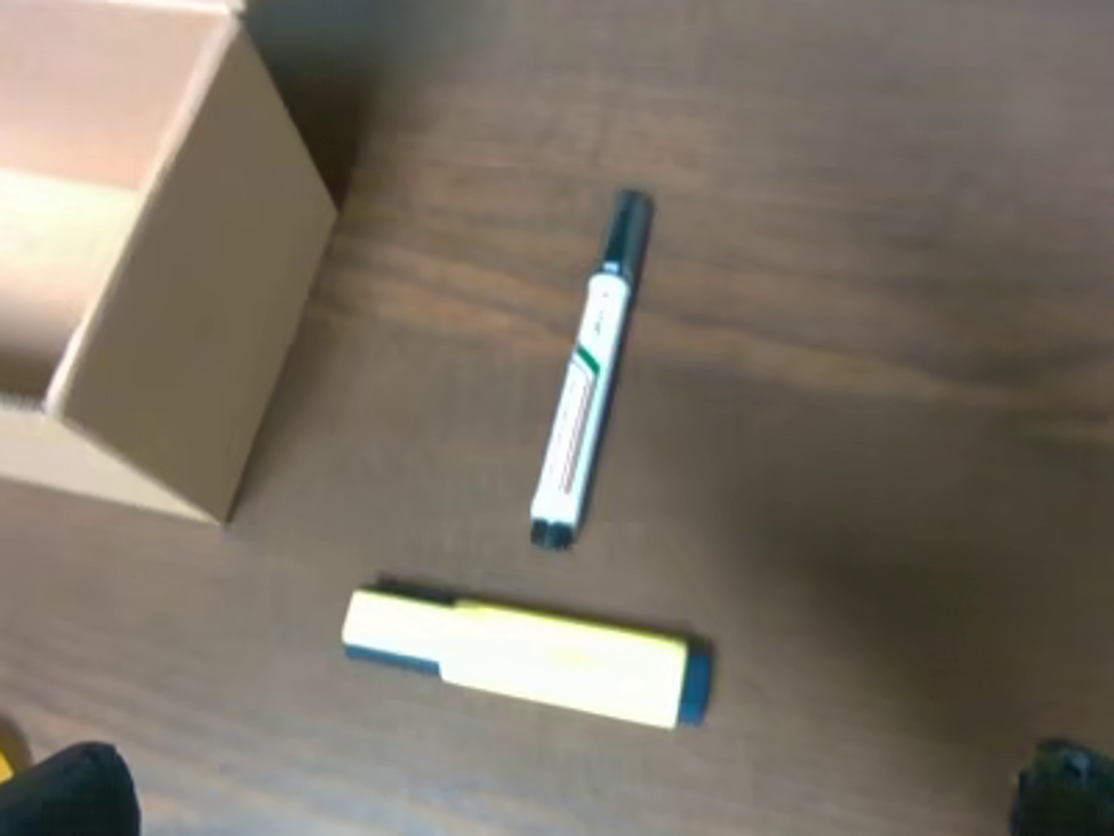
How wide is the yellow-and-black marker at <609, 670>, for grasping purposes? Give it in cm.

Probably around 2.7 centimetres.

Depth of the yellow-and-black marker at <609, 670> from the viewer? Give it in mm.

Around 278 millimetres.

